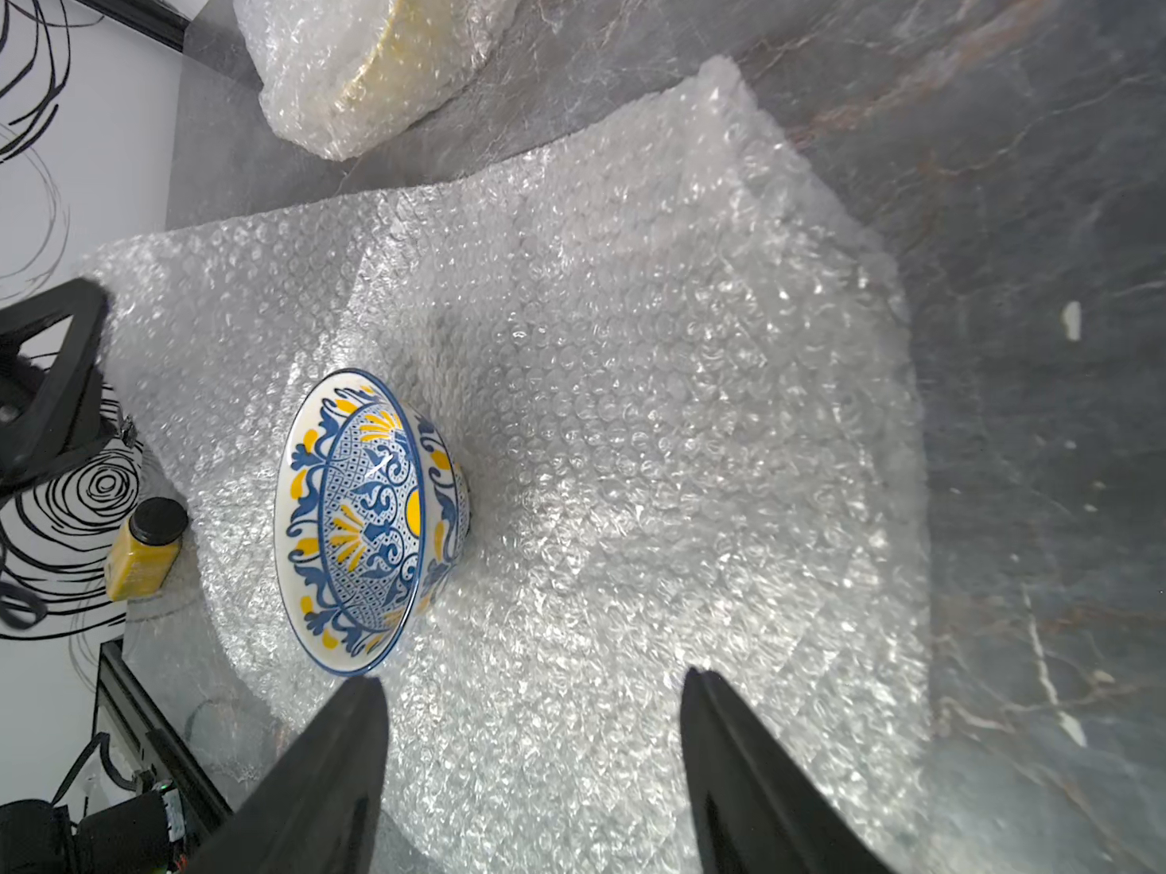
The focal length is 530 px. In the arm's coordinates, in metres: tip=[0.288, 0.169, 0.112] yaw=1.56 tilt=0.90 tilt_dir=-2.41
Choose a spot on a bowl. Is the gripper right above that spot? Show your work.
Bowl: at (374, 514)
Where the gripper would land: (740, 604)
Error right in the picture: about -0.168 m
Error up in the picture: about 0.021 m
Picture right, in the arm's axes = (cos(yaw), sin(yaw)) = (cos(1.56), sin(1.56)) = (0.011, 1.000)
Picture up, in the arm's axes = (-sin(yaw), cos(yaw)) = (-1.000, 0.011)
Move = error right * picture right + error up * picture up = -0.168 * (0.011, 1.000) + 0.021 * (-1.000, 0.011) = (-0.023, -0.168) m
Goal = tip + move = (0.288, 0.169) + (-0.023, -0.168) = (0.265, 0.001) m
Distance to move = sqrt((-0.023)^2 + (-0.168)^2) = 0.170 m
Lined up (within 0.02 m)? 0.170 >= 0.02, so no
